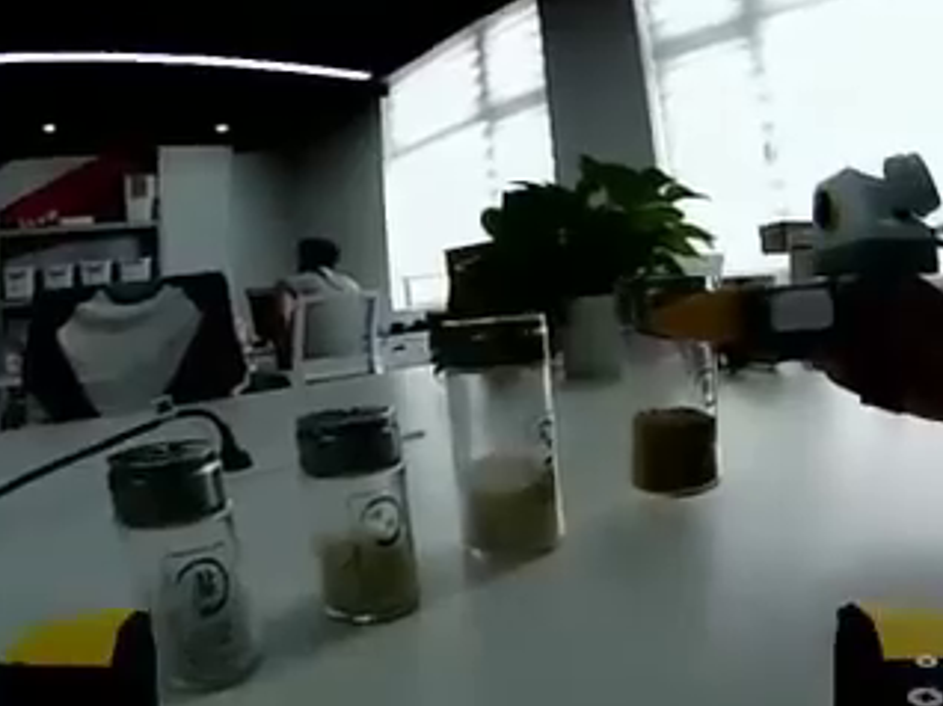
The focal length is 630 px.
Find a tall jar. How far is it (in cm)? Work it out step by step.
Pixel: (496, 369)
Opposite edges: (453, 443), (553, 435)
Span in the image = sqrt((553 - 453)^2 + (443 - 435)^2) = 100 px
Real span ≈ 5.0 cm
Depth = focal length * real span / span in the image = 630 * 5.0 / 100 = 31.5 cm
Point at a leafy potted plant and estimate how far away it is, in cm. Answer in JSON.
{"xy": [561, 250], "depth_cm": 100.0}
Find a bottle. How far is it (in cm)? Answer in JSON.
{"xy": [357, 526], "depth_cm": 24.0}
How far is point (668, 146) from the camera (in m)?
2.680
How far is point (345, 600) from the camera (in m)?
0.243
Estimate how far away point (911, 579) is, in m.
0.212
